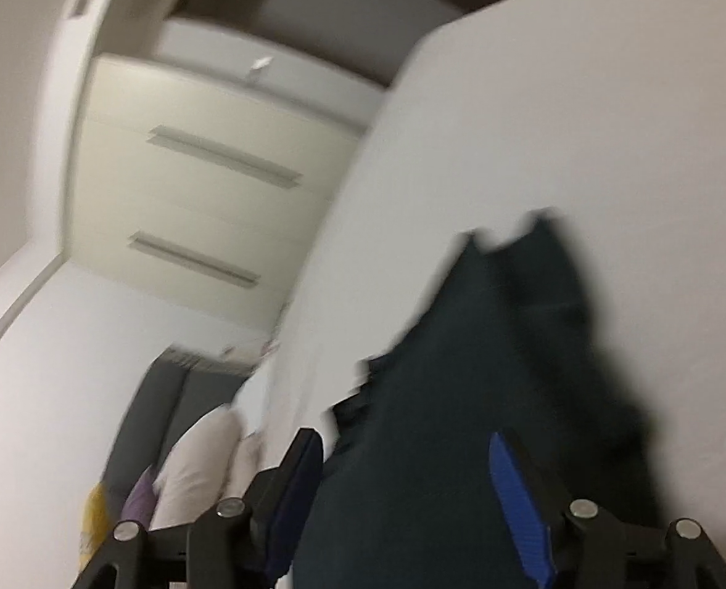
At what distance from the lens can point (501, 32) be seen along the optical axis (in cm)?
40.0

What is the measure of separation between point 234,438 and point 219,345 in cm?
163.7

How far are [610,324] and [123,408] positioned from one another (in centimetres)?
232.4

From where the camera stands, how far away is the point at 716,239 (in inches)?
3.81

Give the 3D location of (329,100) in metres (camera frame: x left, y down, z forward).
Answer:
(0.271, -1.423, 2.507)

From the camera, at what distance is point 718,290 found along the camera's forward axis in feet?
0.301

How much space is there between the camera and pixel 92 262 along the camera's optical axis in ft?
7.918

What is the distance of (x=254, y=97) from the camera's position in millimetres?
1970

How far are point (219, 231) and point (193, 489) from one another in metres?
1.905

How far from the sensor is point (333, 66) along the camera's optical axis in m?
2.428

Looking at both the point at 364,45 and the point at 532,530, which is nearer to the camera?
the point at 532,530

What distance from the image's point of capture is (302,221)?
94.08 inches

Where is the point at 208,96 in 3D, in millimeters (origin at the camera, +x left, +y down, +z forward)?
(953, -1214, 1941)

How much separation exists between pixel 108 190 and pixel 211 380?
1.548m

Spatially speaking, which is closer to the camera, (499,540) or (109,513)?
(499,540)

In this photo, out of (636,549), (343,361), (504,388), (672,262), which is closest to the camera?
(636,549)

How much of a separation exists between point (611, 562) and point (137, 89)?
270.8 centimetres

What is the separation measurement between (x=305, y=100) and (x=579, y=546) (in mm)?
2895

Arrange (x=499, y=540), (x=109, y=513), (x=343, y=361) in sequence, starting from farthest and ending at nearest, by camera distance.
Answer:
(x=109, y=513), (x=343, y=361), (x=499, y=540)

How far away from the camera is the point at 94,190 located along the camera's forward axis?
2.129 m

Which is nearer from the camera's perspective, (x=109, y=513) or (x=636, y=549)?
(x=636, y=549)

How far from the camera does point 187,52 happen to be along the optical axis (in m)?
2.221

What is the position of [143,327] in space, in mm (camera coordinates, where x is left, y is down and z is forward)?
(1545, 186, 2332)
